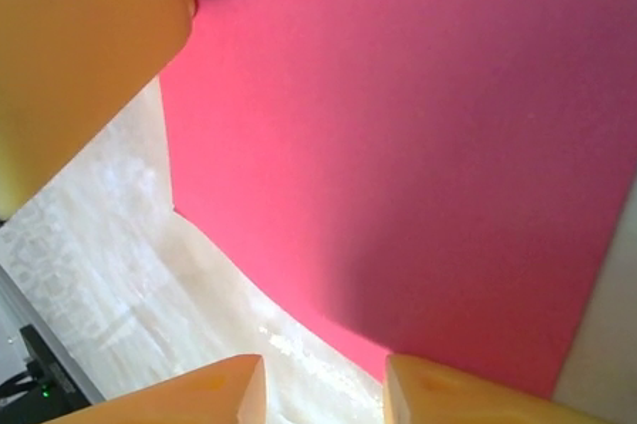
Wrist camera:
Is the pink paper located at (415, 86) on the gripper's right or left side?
right
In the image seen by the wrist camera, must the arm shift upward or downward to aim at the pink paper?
up
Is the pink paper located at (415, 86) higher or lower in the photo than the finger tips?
higher
